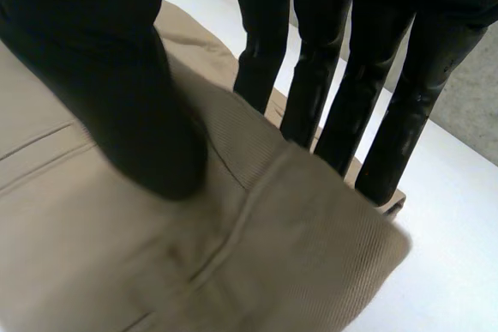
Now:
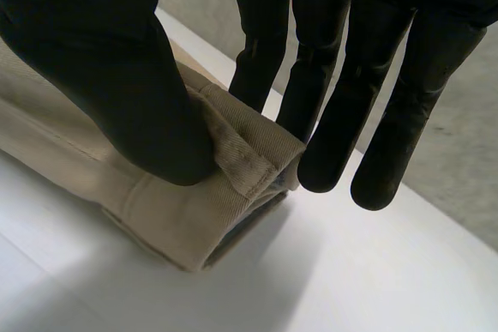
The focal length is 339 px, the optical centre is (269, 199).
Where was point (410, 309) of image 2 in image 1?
out of view
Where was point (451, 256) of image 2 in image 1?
out of view
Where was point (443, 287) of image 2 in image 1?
out of view
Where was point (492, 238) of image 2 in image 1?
out of view
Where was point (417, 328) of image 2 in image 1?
out of view
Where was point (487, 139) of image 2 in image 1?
out of view
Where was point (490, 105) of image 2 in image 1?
out of view
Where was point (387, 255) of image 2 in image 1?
out of view
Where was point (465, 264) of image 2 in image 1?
out of view
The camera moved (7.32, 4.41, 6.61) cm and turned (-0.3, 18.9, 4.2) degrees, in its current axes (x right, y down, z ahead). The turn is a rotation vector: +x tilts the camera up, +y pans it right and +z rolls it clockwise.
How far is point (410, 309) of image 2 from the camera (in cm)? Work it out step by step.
Match in image 1: out of view, so can't triangulate
Depth ≈ 36.0 cm
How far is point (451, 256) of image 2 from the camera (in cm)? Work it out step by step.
Match in image 1: out of view, so can't triangulate
Depth ≈ 49.1 cm
